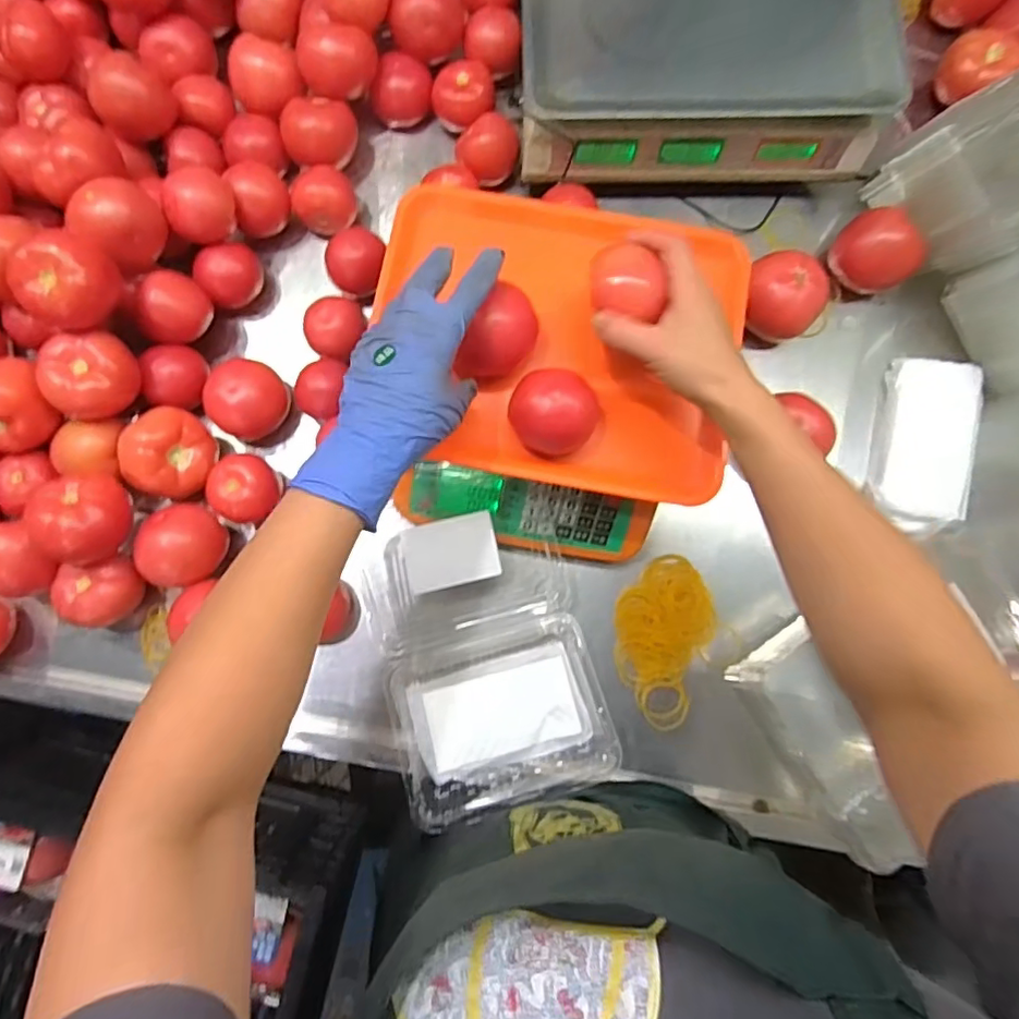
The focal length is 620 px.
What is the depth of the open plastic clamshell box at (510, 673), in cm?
54.9
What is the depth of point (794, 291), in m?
0.571
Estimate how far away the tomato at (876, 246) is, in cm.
60.8
